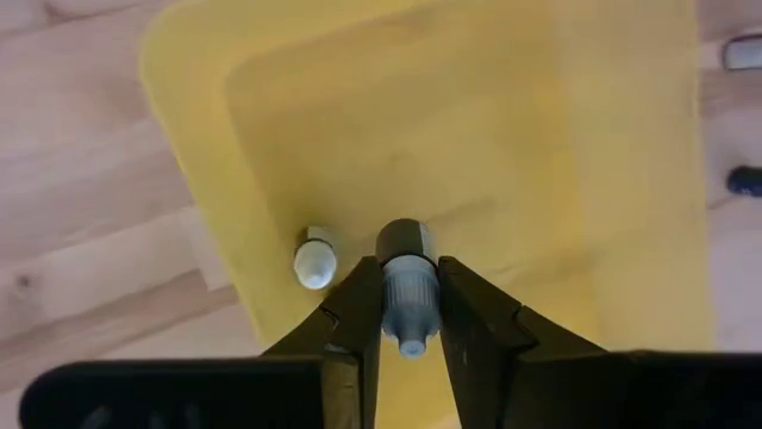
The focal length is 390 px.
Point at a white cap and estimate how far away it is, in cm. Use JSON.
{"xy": [316, 262], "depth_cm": 16.3}
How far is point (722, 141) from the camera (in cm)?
23.3
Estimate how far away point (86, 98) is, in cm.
16.6
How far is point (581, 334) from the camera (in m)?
0.248
